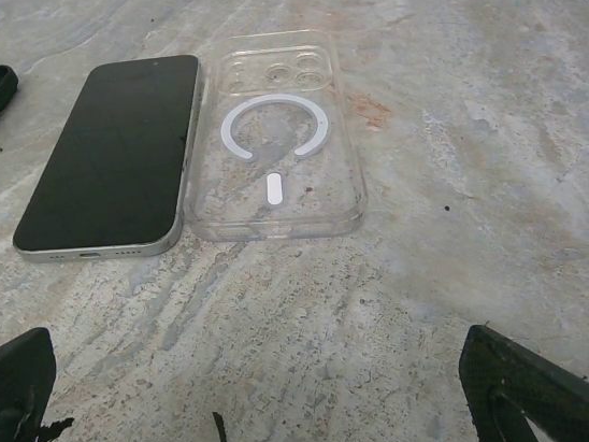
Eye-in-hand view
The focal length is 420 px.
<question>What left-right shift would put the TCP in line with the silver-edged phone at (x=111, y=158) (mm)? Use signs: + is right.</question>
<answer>-70</answer>
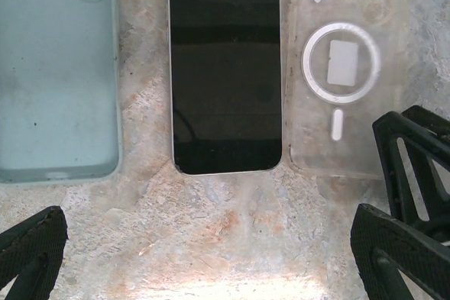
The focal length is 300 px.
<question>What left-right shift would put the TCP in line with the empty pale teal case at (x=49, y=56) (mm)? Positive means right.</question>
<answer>-92</answer>
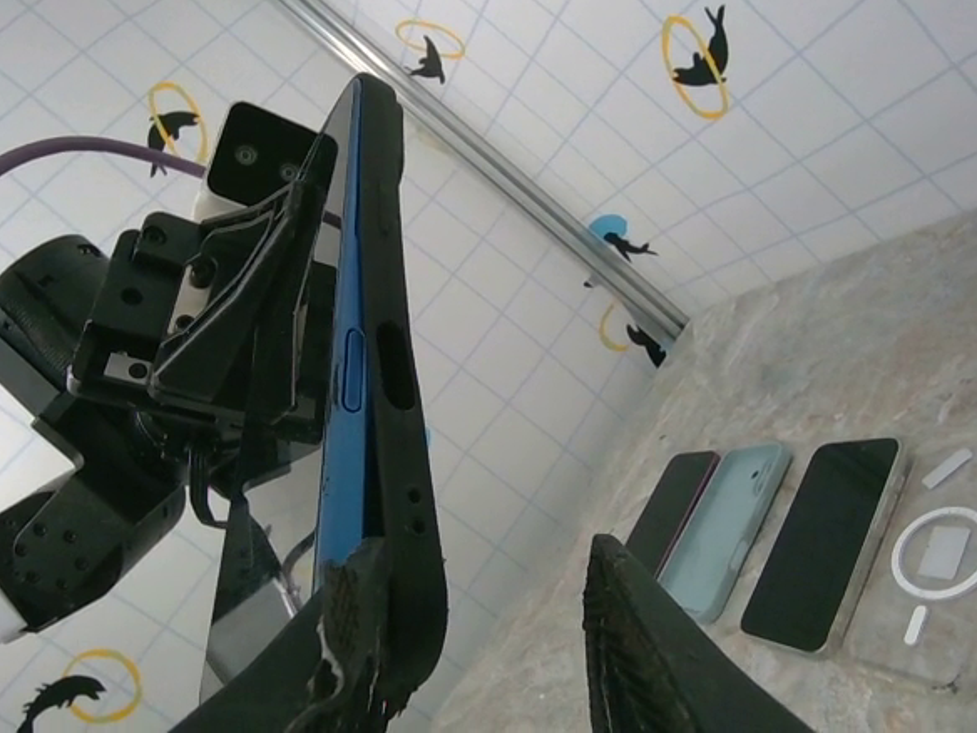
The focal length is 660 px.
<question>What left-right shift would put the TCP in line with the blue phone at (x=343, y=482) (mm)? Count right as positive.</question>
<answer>-23</answer>
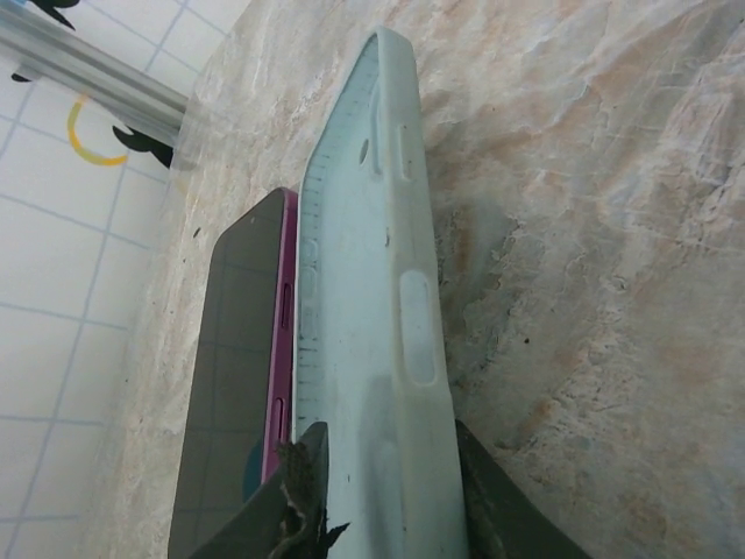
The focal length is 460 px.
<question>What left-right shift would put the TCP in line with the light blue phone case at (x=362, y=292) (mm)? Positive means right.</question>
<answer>-7</answer>
